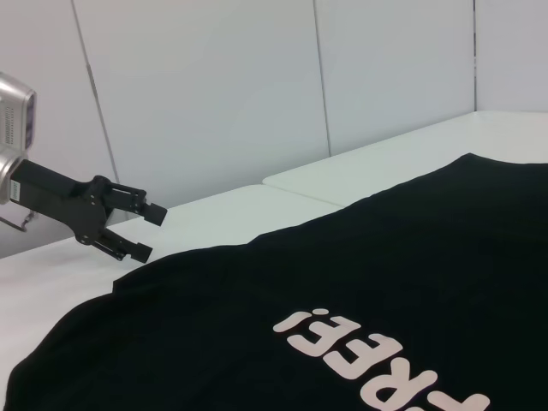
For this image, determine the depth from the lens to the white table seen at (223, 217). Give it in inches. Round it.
29 in.
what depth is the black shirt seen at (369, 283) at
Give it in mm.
473 mm.
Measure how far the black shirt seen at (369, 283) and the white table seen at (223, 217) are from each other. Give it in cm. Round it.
31 cm.
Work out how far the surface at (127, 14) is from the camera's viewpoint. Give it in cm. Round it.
78 cm.
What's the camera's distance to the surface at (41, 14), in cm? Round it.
73 cm.
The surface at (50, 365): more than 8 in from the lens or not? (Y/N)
Y.
